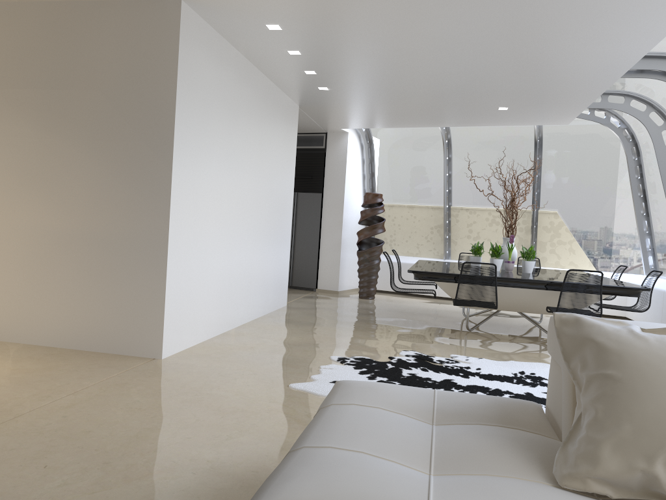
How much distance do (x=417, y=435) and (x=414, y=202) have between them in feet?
30.7

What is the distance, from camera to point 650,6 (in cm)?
418

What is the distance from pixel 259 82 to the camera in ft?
21.6

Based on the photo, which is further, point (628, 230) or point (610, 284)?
point (628, 230)

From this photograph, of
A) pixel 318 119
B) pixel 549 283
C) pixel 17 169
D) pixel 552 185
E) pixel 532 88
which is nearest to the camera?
pixel 17 169

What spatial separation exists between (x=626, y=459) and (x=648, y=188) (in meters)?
8.83

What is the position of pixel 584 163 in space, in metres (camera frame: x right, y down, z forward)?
(4.18, -1.43, 9.59)

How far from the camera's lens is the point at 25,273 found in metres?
4.93

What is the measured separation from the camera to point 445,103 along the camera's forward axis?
7.58 meters

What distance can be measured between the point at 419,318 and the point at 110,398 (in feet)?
16.7

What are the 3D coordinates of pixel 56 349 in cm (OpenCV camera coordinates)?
(-231, 83, 483)

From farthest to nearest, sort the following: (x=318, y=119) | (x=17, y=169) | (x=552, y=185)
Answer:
(x=552, y=185) → (x=318, y=119) → (x=17, y=169)

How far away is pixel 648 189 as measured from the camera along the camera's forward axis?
914cm

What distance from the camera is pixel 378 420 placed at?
201 cm

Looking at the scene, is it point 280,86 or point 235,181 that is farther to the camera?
point 280,86

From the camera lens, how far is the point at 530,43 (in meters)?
5.12

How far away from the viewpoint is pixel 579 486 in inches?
61.9

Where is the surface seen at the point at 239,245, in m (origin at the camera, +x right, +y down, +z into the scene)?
(-1.02, -0.05, 6.32)

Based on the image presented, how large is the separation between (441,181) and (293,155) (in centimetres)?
356

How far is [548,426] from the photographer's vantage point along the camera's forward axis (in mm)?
2165

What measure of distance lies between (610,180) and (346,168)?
441 cm

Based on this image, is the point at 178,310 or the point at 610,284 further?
the point at 610,284

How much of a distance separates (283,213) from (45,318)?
3694mm
